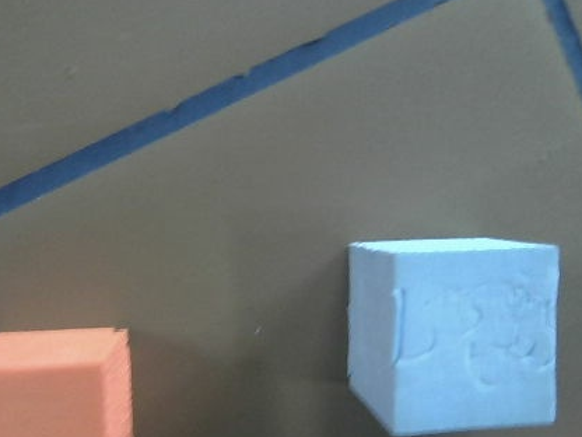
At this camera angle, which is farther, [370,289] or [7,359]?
[370,289]

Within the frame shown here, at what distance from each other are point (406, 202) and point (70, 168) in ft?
0.451

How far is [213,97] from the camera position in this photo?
10.35 inches

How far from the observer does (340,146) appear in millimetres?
271

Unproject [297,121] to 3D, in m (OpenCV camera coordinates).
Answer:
(0.003, -0.040, 0.268)

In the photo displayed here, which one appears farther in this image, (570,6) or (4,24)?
(570,6)

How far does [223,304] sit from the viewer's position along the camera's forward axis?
265 millimetres

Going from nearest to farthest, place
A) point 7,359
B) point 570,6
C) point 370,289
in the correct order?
point 7,359, point 370,289, point 570,6

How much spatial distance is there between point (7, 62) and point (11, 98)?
1.4cm

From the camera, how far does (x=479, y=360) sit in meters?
0.219

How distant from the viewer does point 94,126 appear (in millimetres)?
256

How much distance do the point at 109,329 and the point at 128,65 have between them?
10.4 cm

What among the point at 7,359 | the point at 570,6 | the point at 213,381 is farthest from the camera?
the point at 570,6

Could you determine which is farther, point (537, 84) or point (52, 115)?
point (537, 84)

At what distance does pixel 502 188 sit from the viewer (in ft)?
0.928

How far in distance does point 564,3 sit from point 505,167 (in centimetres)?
7.4

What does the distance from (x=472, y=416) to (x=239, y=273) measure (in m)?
0.105

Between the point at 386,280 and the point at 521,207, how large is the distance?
95 millimetres

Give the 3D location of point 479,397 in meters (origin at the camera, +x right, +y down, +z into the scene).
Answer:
(0.064, 0.060, 0.219)

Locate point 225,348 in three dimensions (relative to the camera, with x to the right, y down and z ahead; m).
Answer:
(-0.027, 0.053, 0.266)

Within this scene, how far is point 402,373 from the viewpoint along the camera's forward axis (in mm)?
216

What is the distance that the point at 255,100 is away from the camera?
266 mm

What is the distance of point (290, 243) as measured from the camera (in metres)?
0.269
